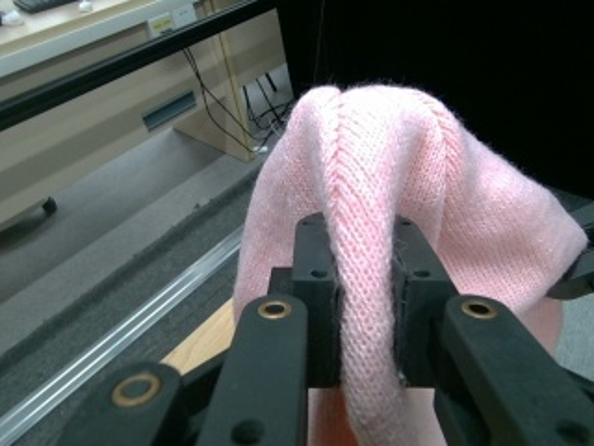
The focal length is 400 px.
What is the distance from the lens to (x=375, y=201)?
0.292ft

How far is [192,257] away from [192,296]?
15.9 centimetres

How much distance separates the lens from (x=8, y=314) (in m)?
1.34

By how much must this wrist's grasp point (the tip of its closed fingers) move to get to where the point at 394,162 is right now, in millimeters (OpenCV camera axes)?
(9, -22, -20)

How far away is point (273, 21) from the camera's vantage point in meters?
1.59

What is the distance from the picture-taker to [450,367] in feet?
0.23

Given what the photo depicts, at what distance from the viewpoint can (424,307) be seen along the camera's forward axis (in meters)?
0.08

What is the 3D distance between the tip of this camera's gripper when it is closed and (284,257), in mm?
27

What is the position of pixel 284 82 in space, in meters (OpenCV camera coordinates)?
(-0.061, -0.734, 2.110)

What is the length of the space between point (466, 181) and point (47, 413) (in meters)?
1.31

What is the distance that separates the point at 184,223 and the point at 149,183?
13.56 inches

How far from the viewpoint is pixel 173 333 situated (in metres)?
1.22

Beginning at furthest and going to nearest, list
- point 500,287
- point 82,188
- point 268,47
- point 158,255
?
point 82,188 > point 268,47 > point 158,255 > point 500,287

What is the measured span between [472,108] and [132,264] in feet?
4.00

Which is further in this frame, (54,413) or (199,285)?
(199,285)

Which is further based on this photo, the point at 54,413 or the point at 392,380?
the point at 54,413

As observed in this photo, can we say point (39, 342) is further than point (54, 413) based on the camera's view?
Yes

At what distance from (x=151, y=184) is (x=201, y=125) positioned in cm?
34.6

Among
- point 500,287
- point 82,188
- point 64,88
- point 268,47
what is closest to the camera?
point 500,287

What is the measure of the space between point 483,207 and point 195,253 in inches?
54.12

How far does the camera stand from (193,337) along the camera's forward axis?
492 mm

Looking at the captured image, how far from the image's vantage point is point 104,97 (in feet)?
4.07

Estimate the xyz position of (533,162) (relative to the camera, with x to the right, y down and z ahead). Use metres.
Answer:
(0.690, -0.176, 1.142)

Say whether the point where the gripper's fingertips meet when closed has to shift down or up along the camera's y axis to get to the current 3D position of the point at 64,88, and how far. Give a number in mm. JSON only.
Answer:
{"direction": "up", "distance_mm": 282}

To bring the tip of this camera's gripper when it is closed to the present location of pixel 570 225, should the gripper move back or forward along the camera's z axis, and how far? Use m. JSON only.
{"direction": "forward", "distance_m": 0.030}

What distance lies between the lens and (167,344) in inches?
47.01

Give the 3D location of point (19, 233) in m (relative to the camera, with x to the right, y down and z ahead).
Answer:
(-1.090, 0.040, 1.617)
